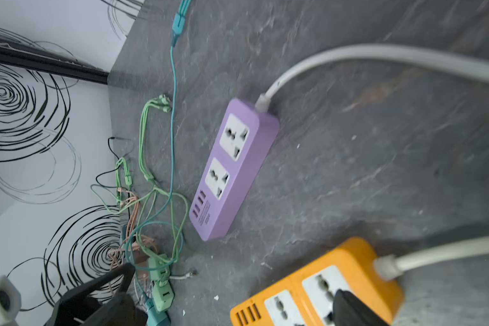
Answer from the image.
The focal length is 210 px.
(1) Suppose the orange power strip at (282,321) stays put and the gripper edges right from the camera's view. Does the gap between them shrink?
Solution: yes
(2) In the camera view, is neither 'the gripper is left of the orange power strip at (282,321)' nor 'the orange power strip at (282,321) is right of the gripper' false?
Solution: yes
